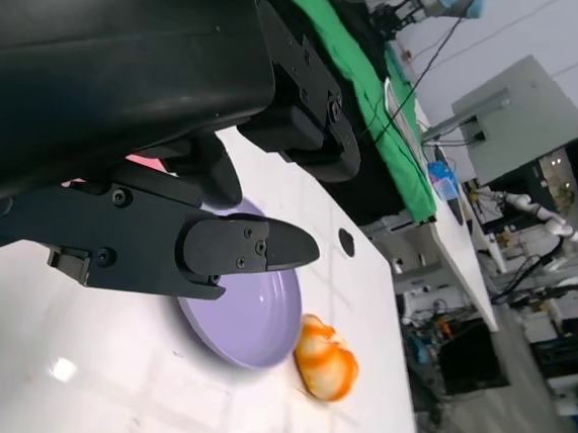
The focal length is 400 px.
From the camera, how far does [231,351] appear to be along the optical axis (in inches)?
15.43

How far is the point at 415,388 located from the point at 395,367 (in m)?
0.807

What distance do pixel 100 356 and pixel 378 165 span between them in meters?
0.882

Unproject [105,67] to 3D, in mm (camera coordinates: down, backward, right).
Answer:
(-23, -61, -28)

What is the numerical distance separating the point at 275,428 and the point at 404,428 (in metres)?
0.348

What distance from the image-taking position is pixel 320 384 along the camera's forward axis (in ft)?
1.565

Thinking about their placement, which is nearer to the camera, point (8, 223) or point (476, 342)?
point (8, 223)

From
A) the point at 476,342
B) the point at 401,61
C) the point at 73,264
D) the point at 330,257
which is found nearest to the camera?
the point at 73,264

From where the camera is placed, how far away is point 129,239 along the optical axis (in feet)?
0.300

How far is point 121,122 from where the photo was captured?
0.064m

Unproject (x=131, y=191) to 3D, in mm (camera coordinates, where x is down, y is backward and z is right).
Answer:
(-6, -93, -37)

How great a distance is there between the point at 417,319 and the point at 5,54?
307.8 centimetres

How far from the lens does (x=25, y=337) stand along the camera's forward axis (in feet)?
0.846

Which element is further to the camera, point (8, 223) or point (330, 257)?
point (330, 257)

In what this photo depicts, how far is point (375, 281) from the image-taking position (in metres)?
0.824

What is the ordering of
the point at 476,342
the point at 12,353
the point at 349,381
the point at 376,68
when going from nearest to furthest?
the point at 12,353, the point at 349,381, the point at 376,68, the point at 476,342

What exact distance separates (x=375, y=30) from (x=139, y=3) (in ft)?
4.588

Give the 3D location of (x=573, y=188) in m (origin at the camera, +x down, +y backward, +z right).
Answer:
(-0.207, -2.976, 2.104)

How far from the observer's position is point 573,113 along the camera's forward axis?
51.36 inches

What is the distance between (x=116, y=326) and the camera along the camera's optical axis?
315 millimetres

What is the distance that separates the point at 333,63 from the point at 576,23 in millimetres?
1556

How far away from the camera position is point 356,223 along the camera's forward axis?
1212 millimetres
